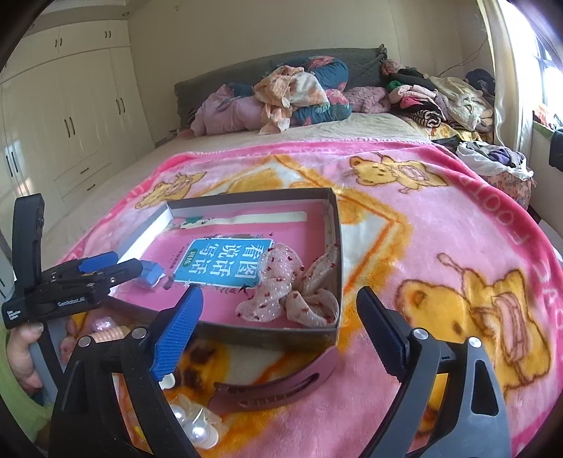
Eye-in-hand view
dist the spot at pixel (263,388) to the spot at pixel (216,390) (centimetres): 3.5
the dusky pink hair clip at (282,384) z distance from camera (centimetres): 12.0
estimated depth of the spotted bow scrunchie at (292,299) (centimetres): 16.3
distant one of the spot at pixel (216,390), the pink blanket at (440,247): pink blanket at (440,247)
point-to-point distance the dusky pink hair clip at (282,384)–the spot at pixel (217,178) (centimetres): 49.6
the spotted bow scrunchie at (292,299)–the pink blanket at (440,247) distance (centimetres): 20.0
